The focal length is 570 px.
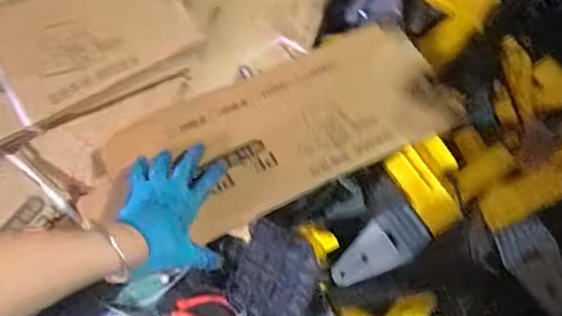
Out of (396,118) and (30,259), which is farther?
(396,118)

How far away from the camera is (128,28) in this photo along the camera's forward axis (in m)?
0.760

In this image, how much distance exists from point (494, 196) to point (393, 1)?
368 millimetres

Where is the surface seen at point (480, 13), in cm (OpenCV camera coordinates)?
(29.8, -21.6, 85.6)

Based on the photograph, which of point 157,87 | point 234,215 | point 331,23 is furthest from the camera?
point 331,23

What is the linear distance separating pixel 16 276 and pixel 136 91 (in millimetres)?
389

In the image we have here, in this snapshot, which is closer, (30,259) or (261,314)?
(30,259)

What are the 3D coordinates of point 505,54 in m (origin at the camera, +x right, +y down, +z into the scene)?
(0.313, -0.144, 0.800)

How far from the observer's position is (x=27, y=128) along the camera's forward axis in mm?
709

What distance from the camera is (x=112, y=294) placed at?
2.662 feet

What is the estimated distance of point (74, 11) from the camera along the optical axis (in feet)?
2.460

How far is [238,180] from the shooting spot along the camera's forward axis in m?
0.729

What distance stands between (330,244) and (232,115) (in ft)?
0.715

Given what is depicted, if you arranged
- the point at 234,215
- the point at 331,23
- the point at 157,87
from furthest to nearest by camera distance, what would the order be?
the point at 331,23, the point at 157,87, the point at 234,215

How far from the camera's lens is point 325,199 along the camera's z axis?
759mm

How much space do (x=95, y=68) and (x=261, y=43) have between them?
266mm

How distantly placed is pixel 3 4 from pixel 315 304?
0.563 meters

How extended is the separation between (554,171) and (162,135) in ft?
1.685

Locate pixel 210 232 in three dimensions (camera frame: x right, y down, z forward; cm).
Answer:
(-8.9, 9.5, 72.9)

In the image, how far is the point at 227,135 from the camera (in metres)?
0.758

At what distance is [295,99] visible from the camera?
783 millimetres

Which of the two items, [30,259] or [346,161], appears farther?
[346,161]

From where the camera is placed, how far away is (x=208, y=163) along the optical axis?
747 mm
